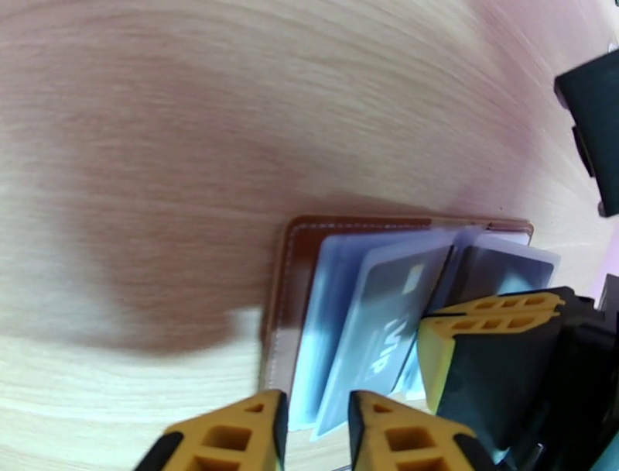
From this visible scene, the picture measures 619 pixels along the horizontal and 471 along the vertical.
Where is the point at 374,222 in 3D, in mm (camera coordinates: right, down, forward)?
(20, -6, 106)

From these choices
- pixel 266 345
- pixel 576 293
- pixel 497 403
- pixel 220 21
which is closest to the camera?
pixel 220 21

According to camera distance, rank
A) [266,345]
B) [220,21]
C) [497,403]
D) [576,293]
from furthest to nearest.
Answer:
[576,293] > [266,345] > [497,403] > [220,21]

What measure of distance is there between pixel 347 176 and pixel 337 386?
8.1cm

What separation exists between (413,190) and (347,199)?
0.027m

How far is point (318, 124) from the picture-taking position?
84mm

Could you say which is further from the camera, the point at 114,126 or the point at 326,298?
the point at 326,298

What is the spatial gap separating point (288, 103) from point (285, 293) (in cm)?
5.8

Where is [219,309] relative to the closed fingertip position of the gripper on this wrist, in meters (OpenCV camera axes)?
(-0.031, -0.028, 0.005)

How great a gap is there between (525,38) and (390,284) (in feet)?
0.437

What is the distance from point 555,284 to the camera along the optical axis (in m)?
0.245

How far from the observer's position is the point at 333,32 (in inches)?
2.88

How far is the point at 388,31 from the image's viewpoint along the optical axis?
0.079 m

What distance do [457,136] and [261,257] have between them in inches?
3.24

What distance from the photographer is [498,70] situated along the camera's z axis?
0.336ft

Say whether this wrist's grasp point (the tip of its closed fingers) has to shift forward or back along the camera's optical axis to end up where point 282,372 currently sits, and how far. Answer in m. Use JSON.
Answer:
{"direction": "forward", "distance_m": 0.029}

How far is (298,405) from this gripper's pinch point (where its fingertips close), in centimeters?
4.1

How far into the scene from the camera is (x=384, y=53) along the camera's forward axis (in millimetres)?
82

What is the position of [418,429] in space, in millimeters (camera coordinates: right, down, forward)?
(27, 47, 68)

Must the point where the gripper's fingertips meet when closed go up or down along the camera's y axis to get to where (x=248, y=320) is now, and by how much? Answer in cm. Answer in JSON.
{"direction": "up", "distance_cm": 2.3}

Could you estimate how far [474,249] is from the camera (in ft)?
0.416

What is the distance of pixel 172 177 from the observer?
7.3 cm

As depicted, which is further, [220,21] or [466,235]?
[466,235]

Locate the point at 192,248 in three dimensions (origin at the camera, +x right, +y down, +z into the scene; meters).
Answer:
(-0.032, 0.002, 0.084)

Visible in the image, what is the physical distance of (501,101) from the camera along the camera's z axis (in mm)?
110

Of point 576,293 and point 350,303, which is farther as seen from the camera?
point 576,293
